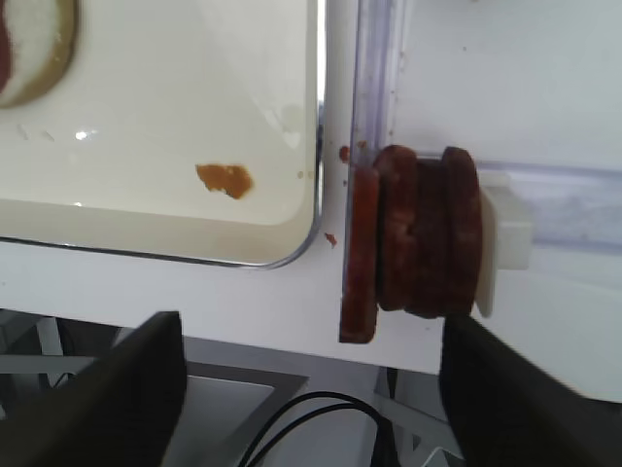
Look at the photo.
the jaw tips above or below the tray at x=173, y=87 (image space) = Below.
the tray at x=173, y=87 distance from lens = 20.2cm.
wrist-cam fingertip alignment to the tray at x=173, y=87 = Left 5.8cm, up 5.2cm.
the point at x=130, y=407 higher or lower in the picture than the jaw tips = Lower.
